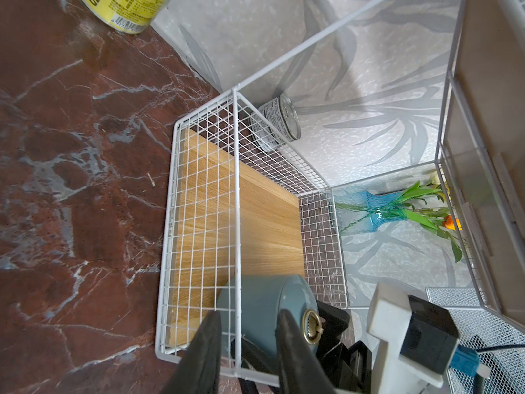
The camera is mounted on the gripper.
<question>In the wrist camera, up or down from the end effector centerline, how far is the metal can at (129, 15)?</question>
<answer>5.2 in up</answer>
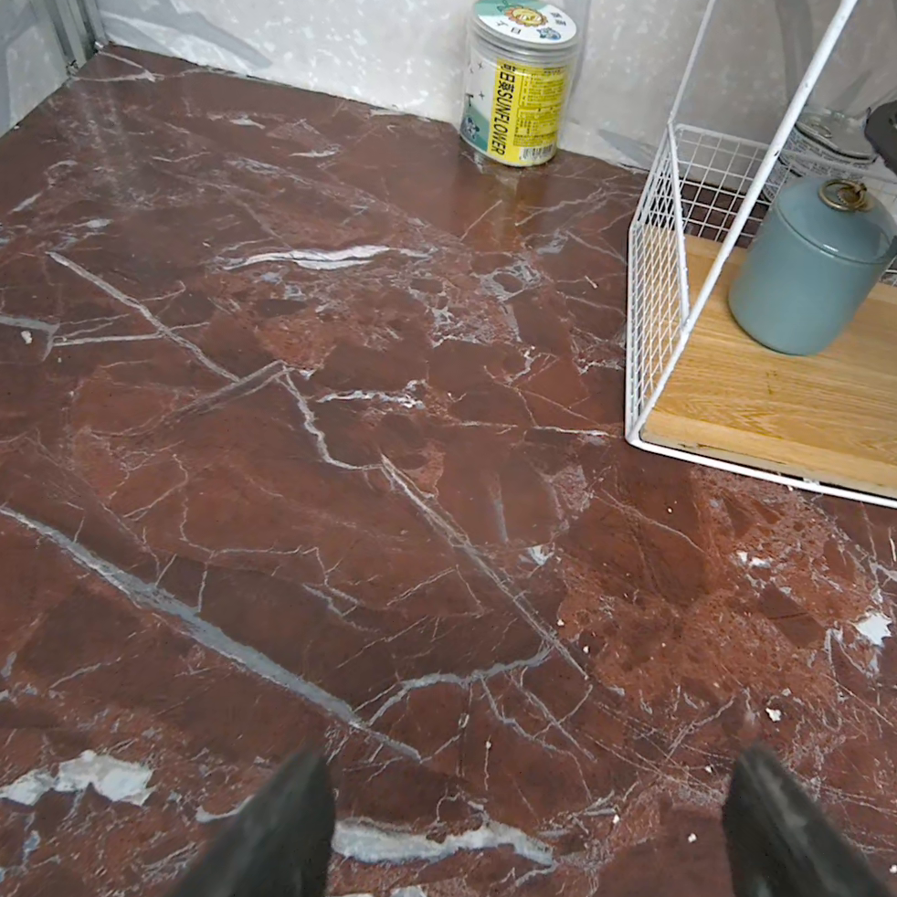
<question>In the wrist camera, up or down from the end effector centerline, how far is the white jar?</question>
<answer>4.6 in up</answer>
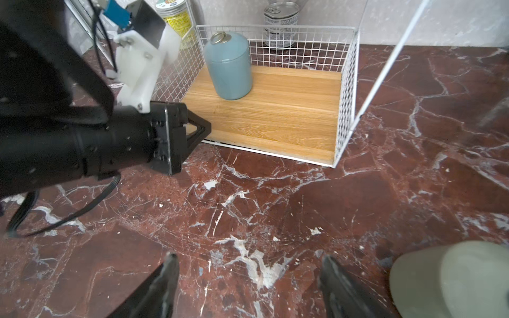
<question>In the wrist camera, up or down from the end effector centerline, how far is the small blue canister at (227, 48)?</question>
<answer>4.3 in up</answer>
